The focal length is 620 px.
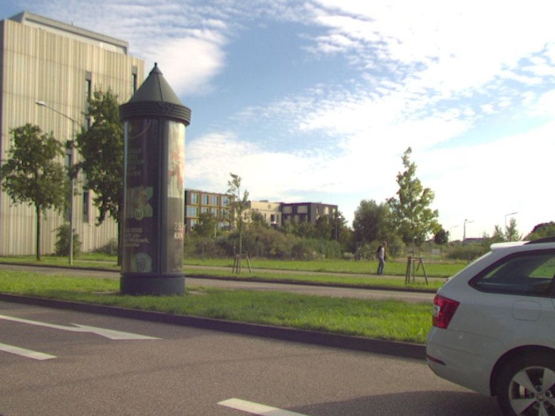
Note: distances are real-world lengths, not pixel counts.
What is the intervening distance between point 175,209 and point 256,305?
384 cm

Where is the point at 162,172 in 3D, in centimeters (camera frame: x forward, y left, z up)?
(1399, 263, 77)

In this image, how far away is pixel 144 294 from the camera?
45.0ft

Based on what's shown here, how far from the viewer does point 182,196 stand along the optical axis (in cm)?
1464

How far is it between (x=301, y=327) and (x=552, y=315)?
482 cm

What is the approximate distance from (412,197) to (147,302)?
49.0 feet

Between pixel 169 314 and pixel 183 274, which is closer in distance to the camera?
pixel 169 314

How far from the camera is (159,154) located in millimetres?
14010

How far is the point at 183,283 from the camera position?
1426 cm

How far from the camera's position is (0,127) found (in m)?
61.7

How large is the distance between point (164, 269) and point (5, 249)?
53.4 metres

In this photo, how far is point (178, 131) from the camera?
1444 centimetres

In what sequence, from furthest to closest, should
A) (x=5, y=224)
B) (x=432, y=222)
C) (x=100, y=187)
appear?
(x=5, y=224)
(x=100, y=187)
(x=432, y=222)

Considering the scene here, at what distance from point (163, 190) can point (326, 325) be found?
6569 millimetres

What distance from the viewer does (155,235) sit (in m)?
13.8

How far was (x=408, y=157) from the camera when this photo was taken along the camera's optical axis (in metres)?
24.8

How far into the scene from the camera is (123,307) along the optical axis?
1152 cm

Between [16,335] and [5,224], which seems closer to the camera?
[16,335]

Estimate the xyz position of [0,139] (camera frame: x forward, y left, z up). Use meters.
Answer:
(61.61, 28.08, 6.69)

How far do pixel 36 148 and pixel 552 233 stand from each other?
138 ft

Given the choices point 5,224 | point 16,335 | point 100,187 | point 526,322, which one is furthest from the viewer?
point 5,224

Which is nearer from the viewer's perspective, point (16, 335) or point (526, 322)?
point (526, 322)

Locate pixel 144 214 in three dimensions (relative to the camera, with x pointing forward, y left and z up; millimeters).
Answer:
(13911, 3026, -151)
